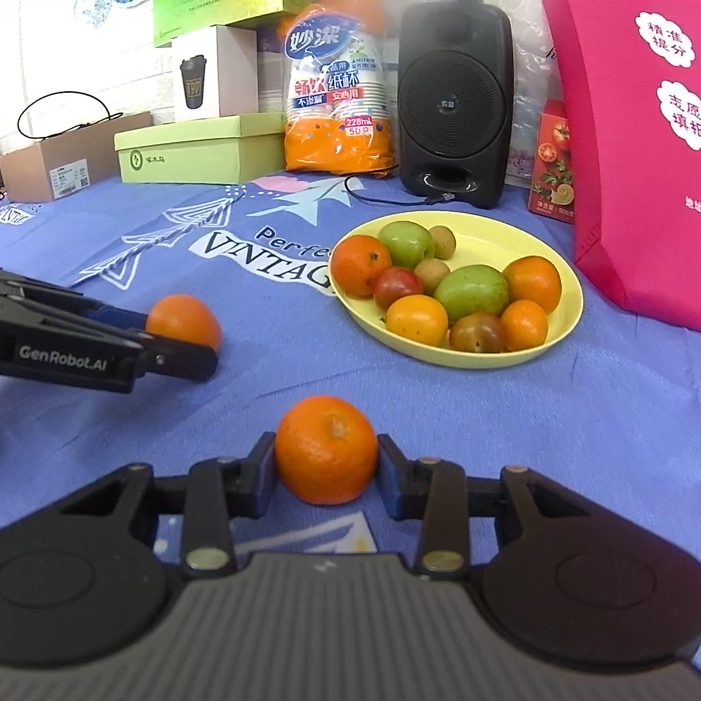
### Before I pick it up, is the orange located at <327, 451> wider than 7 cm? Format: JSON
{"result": false}

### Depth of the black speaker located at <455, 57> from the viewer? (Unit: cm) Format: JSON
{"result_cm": 31.4}

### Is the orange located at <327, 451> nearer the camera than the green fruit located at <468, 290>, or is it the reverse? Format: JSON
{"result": "orange"}

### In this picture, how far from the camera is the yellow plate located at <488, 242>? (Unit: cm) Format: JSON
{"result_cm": 32.3}

